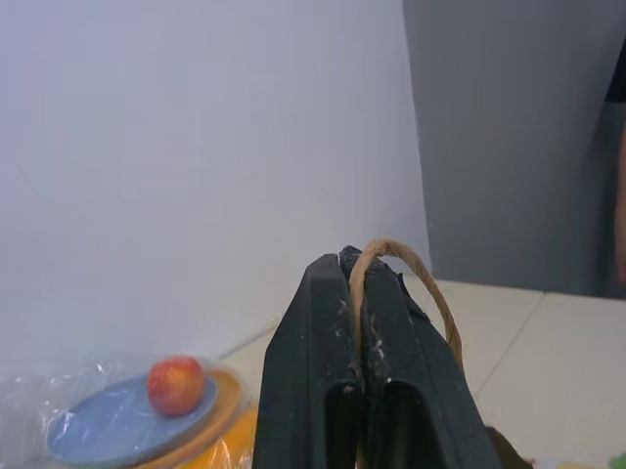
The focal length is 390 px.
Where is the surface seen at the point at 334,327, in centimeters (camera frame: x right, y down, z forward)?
(0.3, 1.6, 6.4)

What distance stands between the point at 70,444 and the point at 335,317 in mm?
511

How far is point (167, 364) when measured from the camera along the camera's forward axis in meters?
0.494

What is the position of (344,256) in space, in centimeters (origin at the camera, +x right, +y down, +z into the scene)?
(0.6, 0.5, 8.5)

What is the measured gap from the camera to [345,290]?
0.072 m

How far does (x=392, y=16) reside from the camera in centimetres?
98.1

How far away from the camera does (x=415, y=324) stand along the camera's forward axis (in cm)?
6.7

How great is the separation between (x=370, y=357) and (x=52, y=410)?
1.836ft

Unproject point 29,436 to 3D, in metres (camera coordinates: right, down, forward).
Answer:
(-0.327, 0.230, 0.428)

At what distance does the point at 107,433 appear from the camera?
43.4 centimetres

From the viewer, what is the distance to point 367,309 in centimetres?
6.8

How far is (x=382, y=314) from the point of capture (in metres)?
0.067

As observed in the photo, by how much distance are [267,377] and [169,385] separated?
0.472m

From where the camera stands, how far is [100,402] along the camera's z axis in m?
0.484

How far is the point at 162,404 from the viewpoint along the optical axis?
458 millimetres

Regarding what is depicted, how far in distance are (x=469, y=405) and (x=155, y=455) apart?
1.428ft
